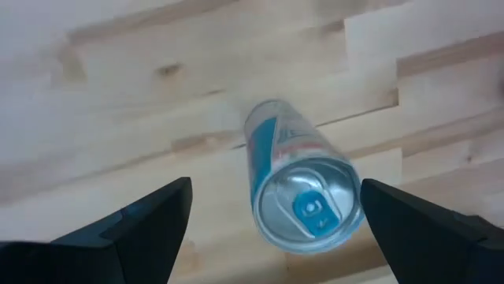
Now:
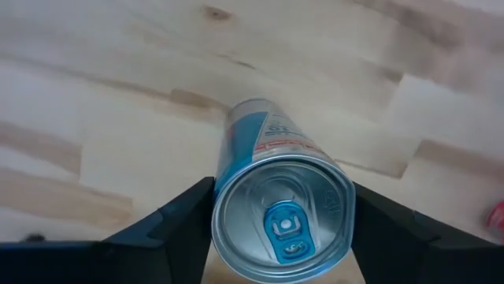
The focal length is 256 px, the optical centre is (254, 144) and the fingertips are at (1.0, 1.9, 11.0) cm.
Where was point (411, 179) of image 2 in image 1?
[409, 99]
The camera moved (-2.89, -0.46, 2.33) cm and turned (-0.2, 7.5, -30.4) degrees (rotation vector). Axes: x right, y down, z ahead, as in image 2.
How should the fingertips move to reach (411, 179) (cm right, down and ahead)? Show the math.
Same point in image 1: (409, 99)
Lens distortion: small
With the camera's turn undone = (409, 99) rotated by (0.2, -7.5, 30.4) degrees = (369, 172)
Shift in x = 369 - 411 = -42 px
Pixels from centre = 369 - 254 = 115 px
Depth = (focal length × move right - pixels from centre × move ahead) / shift = (256 × (-2.89) - 115 × 2.33) / (-42) = (-739.84 - 267.95) / (-42) = -1007.79 / (-42) = 24.0 cm
Right of the camera ≈ 14.9 cm
Down from the camera ≈ 3.3 cm
Offset = (right, down, depth) - fingertips = (14.9, 3.3, 24.0) - (1.0, 1.9, 11.0) = (13.9, 1.4, 13.0) cm
Would the fingertips close on that exact spot? no
